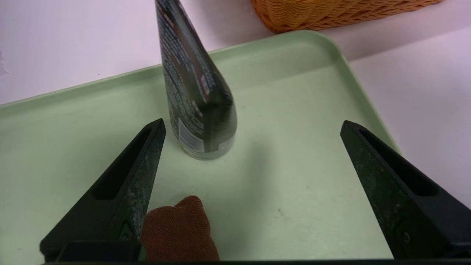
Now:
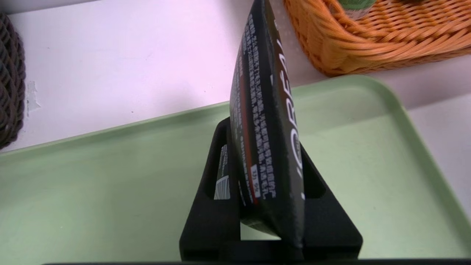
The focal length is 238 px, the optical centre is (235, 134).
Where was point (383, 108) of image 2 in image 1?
[328, 60]
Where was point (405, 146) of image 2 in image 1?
[345, 90]
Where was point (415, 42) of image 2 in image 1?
out of view
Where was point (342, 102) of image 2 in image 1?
[290, 56]
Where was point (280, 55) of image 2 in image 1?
moved
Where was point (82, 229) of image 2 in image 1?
[53, 174]
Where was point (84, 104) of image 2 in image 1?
[51, 69]
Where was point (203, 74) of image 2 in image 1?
hidden
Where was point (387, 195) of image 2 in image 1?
[329, 132]
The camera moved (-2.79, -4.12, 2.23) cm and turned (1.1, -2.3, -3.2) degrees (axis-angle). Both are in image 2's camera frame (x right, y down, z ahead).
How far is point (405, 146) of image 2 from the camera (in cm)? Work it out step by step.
Same point in image 1: (345, 90)
Lens distortion: small
With the camera's turn undone = (345, 90) rotated by (-1.1, 2.3, 3.2) degrees = (359, 100)
Parallax in x = 359 - 405 = -46 px
Pixels from centre = 359 - 235 = 124 px
Depth = (focal length · move right - pixels from centre · move ahead) / parallax = (238 · (-2.79) - 124 · 2.23) / (-46) = (-664.02 - 276.52) / (-46) = -940.54 / (-46) = 20.4 cm
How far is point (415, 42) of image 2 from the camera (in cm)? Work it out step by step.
Same point in image 1: out of view, so can't triangulate
Depth ≈ 13.5 cm
